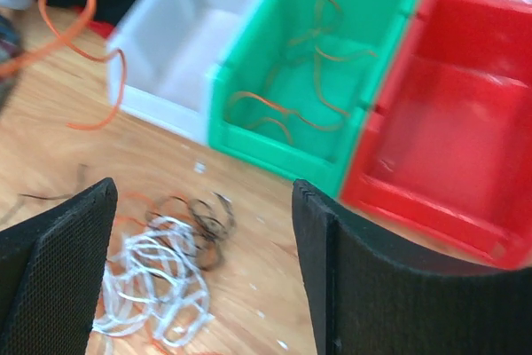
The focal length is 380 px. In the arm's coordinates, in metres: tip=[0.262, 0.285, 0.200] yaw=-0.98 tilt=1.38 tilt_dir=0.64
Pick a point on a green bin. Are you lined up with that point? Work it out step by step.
Green bin: at (274, 155)
Going straight down, the gripper lands at: (268, 274)
Error right in the picture: about 0.016 m
Error up in the picture: about 0.085 m
Picture right, in the arm's axes = (cos(yaw), sin(yaw)) = (cos(-0.98), sin(-0.98)) = (0.557, -0.830)
Picture up, in the arm's axes = (-sin(yaw), cos(yaw)) = (0.830, 0.557)
Move = error right * picture right + error up * picture up = 0.016 * (0.557, -0.830) + 0.085 * (0.830, 0.557) = (0.079, 0.034) m
New position = tip + move = (0.262, 0.285) + (0.079, 0.034) = (0.341, 0.319) m
Distance to move = sqrt(0.079^2 + 0.034^2) = 0.086 m
Lined up (within 0.02 m)? 0.086 >= 0.02, so no
